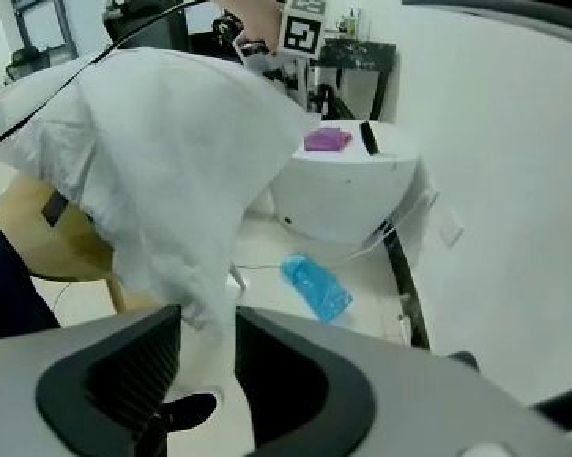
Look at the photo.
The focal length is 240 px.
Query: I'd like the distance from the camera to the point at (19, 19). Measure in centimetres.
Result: About 112.1 centimetres
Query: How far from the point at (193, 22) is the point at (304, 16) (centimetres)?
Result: About 278.2 centimetres
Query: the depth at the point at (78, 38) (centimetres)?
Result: About 168.4 centimetres
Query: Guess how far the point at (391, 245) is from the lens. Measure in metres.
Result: About 1.219 metres
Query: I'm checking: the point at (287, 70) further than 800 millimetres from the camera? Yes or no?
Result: No
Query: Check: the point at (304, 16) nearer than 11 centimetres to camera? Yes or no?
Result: No
